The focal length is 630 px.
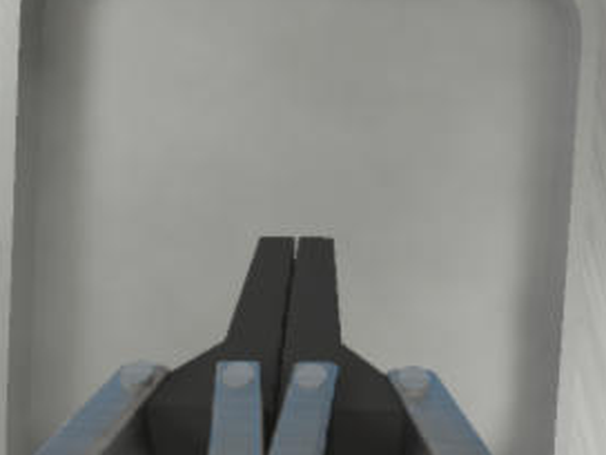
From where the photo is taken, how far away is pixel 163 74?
22.2cm

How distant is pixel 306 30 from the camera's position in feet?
0.719

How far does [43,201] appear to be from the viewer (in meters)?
0.230

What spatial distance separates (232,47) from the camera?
0.220 meters

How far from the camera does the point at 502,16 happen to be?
21.7 cm

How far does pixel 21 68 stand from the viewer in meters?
0.207

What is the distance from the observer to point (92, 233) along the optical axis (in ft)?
0.758
